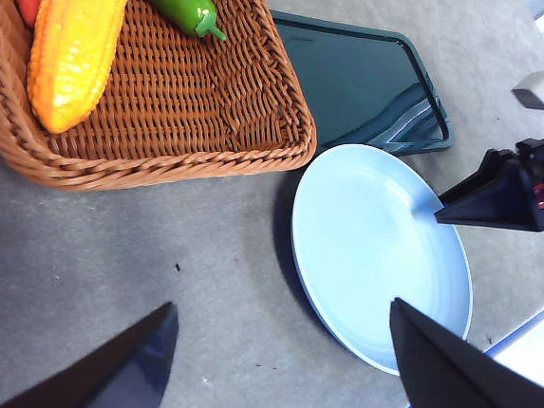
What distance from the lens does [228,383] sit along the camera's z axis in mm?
274

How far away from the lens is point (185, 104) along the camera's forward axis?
330 millimetres

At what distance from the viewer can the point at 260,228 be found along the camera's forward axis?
1.096 feet

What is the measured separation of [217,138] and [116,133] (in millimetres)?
75

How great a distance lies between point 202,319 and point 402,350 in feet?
0.639

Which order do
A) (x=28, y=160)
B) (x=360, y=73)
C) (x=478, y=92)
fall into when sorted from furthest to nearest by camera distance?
(x=478, y=92)
(x=360, y=73)
(x=28, y=160)

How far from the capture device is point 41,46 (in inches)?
9.64

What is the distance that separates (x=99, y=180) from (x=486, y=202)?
314mm

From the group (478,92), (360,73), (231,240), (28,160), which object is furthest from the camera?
(478,92)

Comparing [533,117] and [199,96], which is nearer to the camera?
[199,96]

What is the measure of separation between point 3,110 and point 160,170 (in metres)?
0.076

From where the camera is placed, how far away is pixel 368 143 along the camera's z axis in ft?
1.454

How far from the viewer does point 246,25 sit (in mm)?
342

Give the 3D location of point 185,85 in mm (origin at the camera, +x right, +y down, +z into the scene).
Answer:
(-66, -91, 335)

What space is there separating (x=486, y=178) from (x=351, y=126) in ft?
0.451

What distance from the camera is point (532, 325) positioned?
18.55 inches

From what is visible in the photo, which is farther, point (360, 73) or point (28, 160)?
point (360, 73)

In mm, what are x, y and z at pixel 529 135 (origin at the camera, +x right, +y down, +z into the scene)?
(403, -108, 668)

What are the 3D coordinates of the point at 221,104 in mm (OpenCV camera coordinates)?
(-40, -79, 345)

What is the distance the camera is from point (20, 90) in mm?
228

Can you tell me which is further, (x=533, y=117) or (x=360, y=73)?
(x=533, y=117)

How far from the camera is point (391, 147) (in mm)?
459

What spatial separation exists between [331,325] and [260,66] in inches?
7.94
